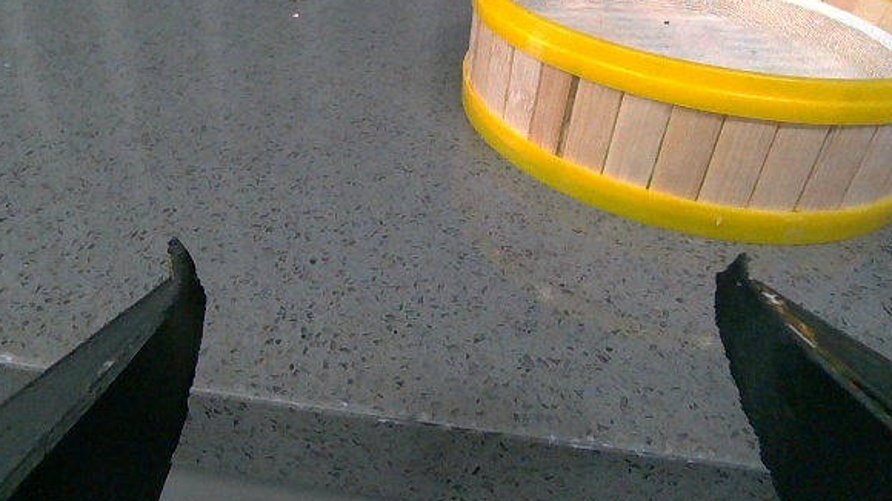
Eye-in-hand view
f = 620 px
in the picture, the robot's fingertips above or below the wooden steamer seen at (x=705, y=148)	below
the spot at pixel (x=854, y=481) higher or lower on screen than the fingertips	lower
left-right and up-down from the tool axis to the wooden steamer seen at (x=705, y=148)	right: 101 millimeters; down: 36 millimeters
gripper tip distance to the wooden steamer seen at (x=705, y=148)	156 millimeters
